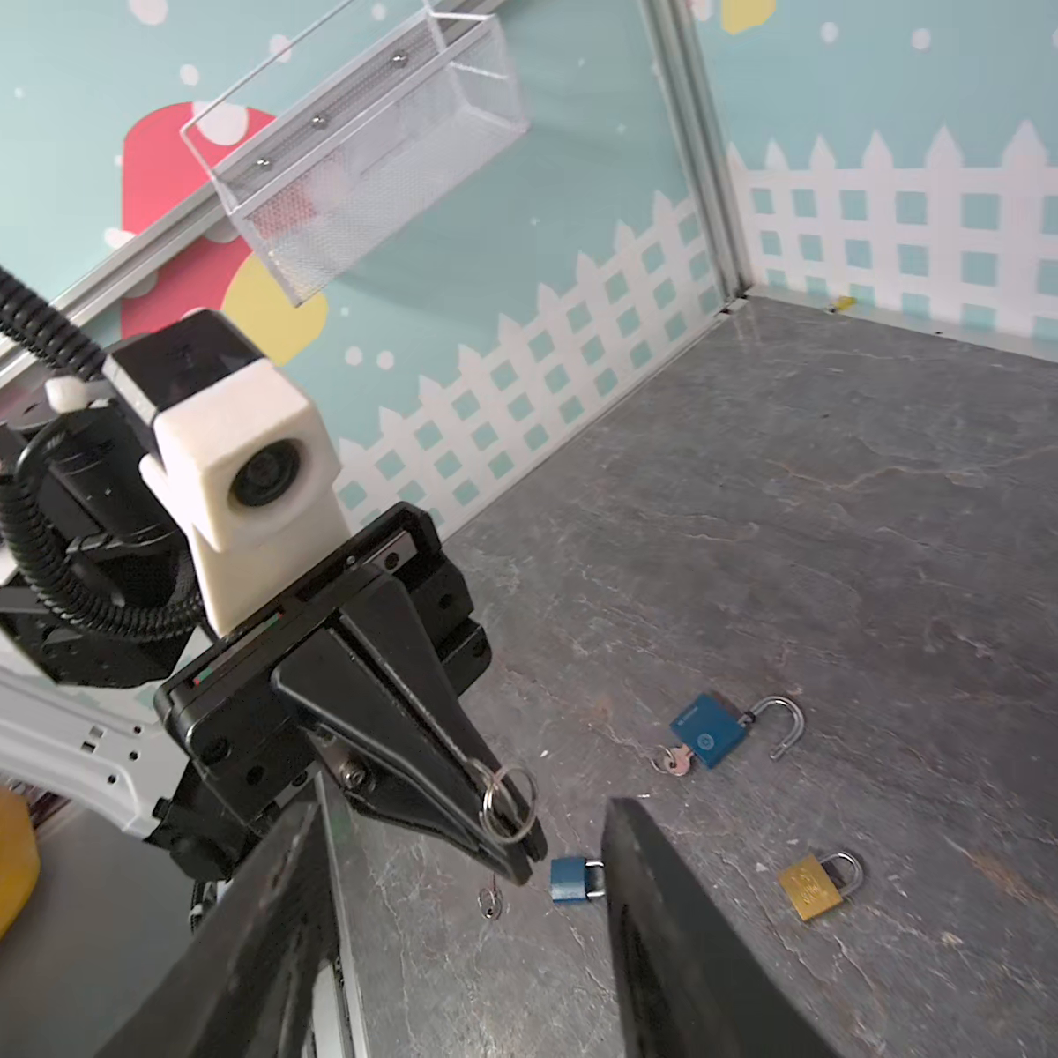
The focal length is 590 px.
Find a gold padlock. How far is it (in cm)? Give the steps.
Location: (806, 879)
Edge pixels: (790, 897), (860, 863)
Size in the image = sqrt((860 - 790)^2 + (897 - 863)^2) = 78 px
True size: about 4.4 cm
Depth = focal length * true size / size in the image = 590 * 4.4 / 78 = 33.3 cm
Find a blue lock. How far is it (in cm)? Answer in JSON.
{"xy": [570, 868], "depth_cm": 40.2}
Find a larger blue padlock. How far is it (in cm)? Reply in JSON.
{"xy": [705, 725], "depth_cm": 41.4}
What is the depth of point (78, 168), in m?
0.532
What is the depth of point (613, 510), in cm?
62.1
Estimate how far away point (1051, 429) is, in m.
0.440
